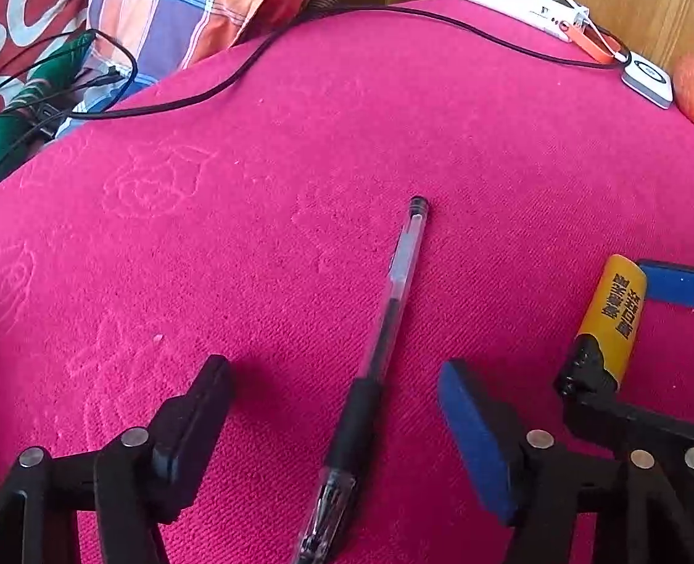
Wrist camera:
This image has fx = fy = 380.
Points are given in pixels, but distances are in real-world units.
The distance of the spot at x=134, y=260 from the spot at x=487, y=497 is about 153 millimeters.
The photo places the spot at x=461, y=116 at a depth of 201 millimeters.
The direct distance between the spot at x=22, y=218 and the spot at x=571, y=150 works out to 327 millimeters.
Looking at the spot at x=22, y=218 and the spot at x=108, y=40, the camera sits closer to the spot at x=22, y=218.
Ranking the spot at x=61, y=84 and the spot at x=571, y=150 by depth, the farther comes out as the spot at x=61, y=84.
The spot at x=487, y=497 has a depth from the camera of 73 millimeters.
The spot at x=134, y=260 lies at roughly 143 millimeters from the camera.
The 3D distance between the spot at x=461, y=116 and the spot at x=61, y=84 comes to 434 millimeters.
